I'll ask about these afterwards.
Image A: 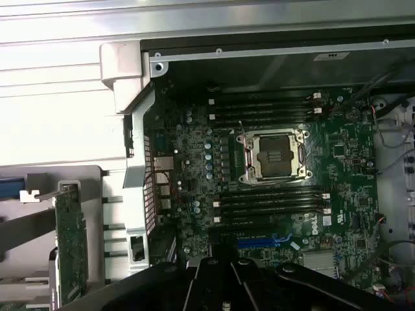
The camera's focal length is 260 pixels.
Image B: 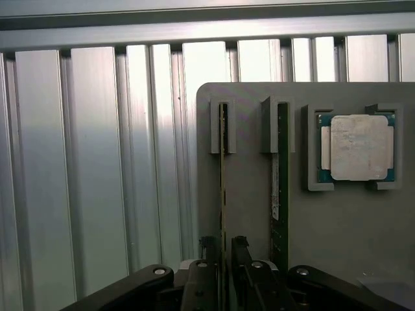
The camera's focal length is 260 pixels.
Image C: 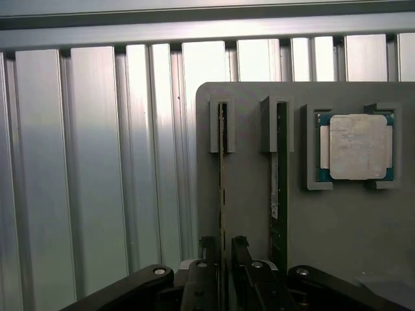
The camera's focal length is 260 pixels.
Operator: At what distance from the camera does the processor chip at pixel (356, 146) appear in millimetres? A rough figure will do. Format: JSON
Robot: {"estimate_mm": 165}
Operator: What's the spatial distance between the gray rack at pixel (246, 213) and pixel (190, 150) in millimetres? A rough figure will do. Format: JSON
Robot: {"estimate_mm": 60}
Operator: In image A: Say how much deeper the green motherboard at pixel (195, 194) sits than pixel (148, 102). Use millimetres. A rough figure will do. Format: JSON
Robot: {"estimate_mm": 135}
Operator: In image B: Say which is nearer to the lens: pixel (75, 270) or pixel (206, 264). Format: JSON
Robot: {"estimate": "pixel (206, 264)"}
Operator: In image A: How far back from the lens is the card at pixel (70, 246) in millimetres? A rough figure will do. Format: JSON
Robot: {"estimate_mm": 312}
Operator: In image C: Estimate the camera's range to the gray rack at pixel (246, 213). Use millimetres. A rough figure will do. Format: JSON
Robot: {"estimate_mm": 178}
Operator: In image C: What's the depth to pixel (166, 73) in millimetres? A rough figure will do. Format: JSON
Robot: {"estimate_mm": 184}
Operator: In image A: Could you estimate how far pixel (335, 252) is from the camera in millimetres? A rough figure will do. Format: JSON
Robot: {"estimate_mm": 360}
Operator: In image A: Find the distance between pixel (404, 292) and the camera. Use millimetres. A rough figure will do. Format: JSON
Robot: {"estimate_mm": 357}
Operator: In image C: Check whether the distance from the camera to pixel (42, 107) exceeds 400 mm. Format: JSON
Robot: {"estimate": false}
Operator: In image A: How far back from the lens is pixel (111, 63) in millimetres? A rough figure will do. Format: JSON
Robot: {"estimate_mm": 208}
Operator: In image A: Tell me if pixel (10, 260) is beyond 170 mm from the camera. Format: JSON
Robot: {"estimate": true}
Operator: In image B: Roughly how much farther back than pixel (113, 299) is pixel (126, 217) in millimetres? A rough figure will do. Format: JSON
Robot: {"estimate_mm": 102}
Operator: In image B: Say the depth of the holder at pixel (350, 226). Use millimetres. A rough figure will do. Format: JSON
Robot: {"estimate_mm": 179}
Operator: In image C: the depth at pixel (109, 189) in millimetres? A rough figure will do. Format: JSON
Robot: {"estimate_mm": 183}
